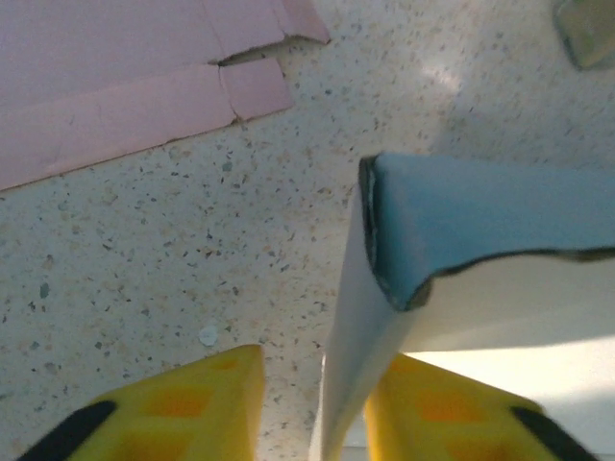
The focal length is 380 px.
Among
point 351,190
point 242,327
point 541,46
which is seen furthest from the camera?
point 541,46

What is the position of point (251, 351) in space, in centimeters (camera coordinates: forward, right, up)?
(8.4, -1.3, -2.7)

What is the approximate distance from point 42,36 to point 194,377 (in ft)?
0.52

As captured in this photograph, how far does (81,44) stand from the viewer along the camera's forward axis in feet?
0.51

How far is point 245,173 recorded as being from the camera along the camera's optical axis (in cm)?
16.5

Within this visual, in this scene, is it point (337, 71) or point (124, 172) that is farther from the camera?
point (337, 71)

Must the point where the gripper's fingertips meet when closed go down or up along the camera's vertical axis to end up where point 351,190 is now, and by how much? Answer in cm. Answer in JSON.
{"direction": "up", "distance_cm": 5.2}

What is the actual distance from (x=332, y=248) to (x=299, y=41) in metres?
0.11

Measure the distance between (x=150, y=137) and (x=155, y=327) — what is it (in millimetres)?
80

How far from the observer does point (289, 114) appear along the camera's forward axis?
0.577 ft

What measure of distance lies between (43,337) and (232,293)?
7.0 cm

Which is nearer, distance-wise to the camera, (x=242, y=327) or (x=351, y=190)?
(x=242, y=327)

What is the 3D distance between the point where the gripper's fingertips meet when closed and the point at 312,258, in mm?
70

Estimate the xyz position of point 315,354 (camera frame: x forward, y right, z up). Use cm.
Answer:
(15.0, 0.3, -5.0)

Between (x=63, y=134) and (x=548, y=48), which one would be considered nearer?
(x=63, y=134)

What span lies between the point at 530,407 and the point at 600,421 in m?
0.13

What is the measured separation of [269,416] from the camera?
0.14 m

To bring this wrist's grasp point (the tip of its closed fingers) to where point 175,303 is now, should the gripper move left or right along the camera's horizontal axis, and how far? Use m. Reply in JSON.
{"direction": "left", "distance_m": 0.053}

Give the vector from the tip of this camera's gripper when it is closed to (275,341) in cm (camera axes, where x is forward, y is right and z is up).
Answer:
(5.6, -1.4, -1.0)

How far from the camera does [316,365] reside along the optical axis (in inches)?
5.87

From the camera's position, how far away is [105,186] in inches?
6.06

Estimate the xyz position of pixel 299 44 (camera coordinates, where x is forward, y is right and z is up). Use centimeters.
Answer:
(18.6, -0.4, 9.3)

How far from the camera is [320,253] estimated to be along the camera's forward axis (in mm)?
161

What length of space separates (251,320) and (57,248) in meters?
0.08

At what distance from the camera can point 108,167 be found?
15.6cm

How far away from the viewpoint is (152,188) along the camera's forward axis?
0.16 meters

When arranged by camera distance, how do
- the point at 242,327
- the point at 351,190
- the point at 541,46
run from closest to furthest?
the point at 242,327, the point at 351,190, the point at 541,46
